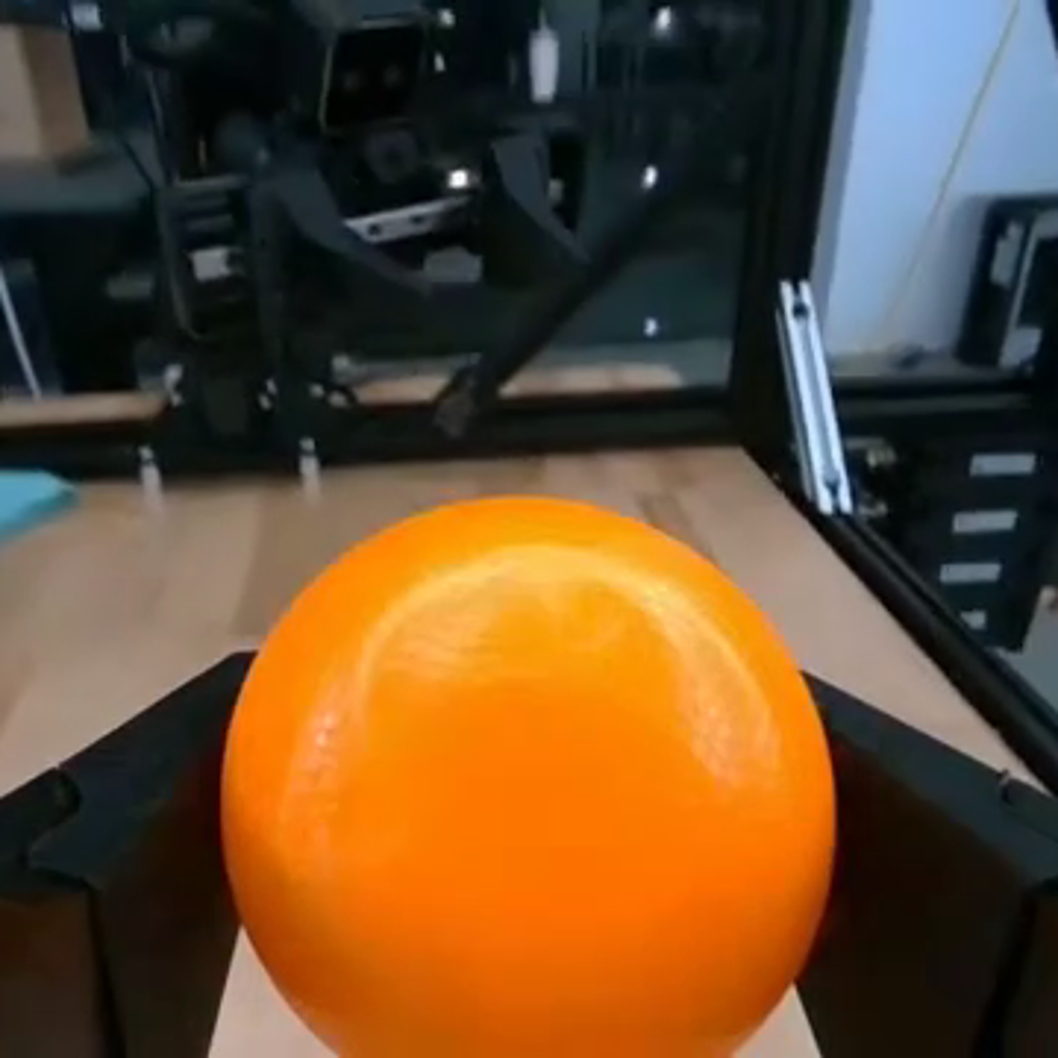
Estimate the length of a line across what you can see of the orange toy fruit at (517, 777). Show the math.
True span: about 4.7 cm
Endpoints: (224, 777), (830, 777)
Apparent span = 830 - 224 = 606 px
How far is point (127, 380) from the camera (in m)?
0.97
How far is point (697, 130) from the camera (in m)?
0.57
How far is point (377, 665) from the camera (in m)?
0.07
